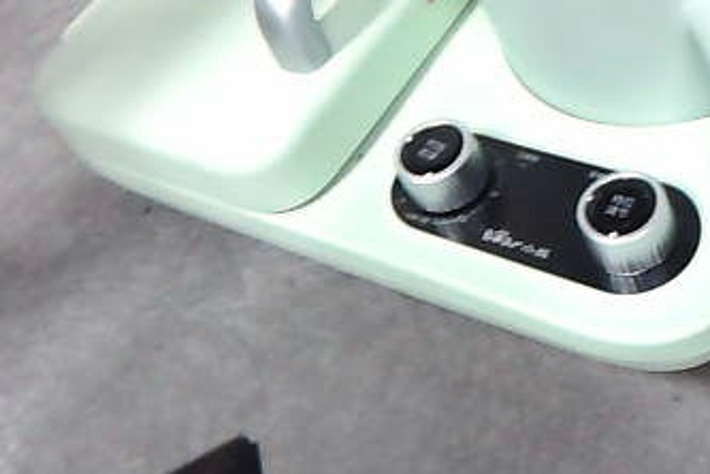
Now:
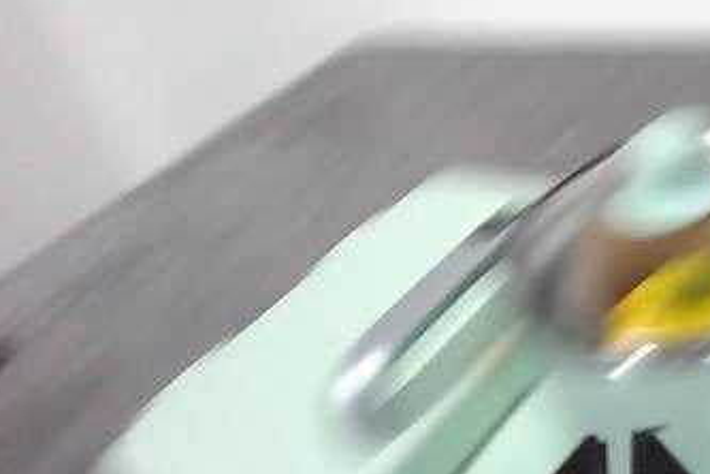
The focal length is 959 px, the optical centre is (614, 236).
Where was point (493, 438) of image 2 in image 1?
[439, 56]
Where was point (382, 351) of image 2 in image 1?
out of view
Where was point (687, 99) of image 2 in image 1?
out of view
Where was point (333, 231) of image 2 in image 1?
out of view
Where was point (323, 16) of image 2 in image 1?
out of view
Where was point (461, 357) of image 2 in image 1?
out of view
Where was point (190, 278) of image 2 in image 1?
out of view
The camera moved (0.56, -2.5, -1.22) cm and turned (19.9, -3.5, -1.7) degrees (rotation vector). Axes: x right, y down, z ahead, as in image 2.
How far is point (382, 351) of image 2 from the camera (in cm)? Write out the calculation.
In image 1: out of view, so can't triangulate
Estimated depth ≈ 41.8 cm
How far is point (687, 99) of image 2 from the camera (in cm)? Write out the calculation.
In image 1: out of view, so can't triangulate
Estimated depth ≈ 82.4 cm
